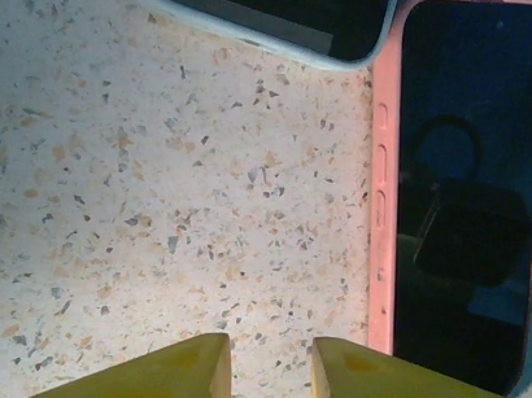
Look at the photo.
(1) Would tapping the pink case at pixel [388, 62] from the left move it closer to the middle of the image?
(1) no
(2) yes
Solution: (1)
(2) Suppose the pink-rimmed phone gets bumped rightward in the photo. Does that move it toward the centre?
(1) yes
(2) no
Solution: (2)
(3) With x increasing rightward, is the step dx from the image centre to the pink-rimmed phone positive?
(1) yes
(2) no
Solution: (1)
